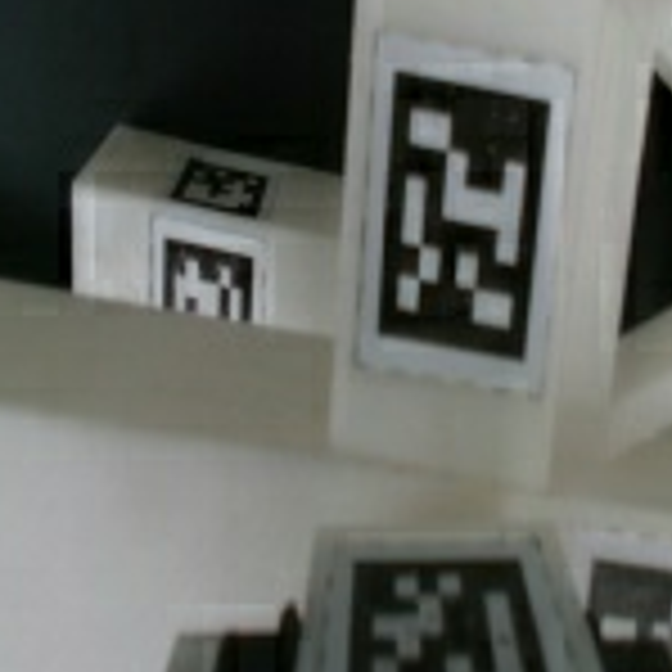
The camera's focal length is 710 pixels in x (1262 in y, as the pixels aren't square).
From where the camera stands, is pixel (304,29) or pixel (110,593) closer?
pixel (110,593)
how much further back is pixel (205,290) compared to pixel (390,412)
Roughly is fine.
~7 centimeters
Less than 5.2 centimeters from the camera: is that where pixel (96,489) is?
no
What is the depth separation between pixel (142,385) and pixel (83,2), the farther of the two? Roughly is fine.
~8 centimeters
